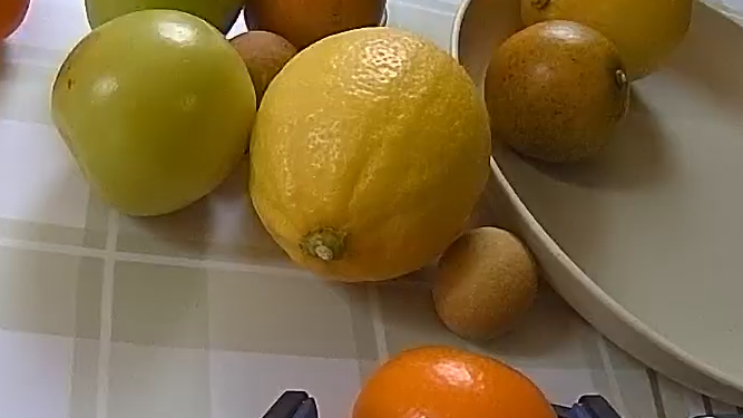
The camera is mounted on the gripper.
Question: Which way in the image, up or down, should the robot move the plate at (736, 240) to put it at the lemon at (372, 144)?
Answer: up

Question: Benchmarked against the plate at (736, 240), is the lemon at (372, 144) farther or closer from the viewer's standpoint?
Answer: closer

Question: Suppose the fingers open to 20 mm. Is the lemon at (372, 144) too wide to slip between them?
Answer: yes

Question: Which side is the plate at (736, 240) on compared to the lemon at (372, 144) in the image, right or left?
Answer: right

